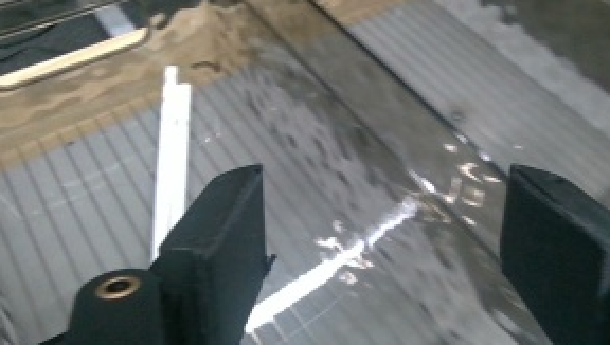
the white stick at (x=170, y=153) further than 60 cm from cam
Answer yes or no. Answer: no
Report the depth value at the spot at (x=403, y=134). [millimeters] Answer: Maybe 211 mm.
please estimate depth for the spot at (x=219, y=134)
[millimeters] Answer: 270 mm from the camera.
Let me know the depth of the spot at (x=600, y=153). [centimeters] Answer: The spot at (x=600, y=153) sits about 27.4 cm away.
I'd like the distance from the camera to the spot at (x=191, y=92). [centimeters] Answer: Roughly 28.6 cm from the viewpoint.
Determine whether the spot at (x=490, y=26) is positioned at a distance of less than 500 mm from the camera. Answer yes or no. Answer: yes
